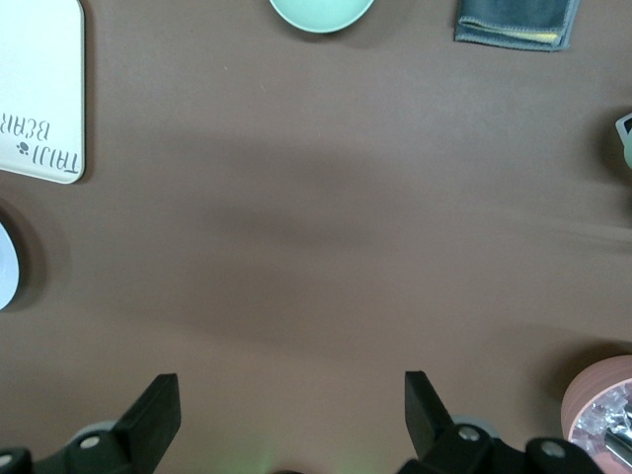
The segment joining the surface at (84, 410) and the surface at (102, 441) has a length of 76 cm.
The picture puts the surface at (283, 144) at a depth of 51 cm.
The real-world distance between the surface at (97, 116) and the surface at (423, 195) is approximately 48 cm.
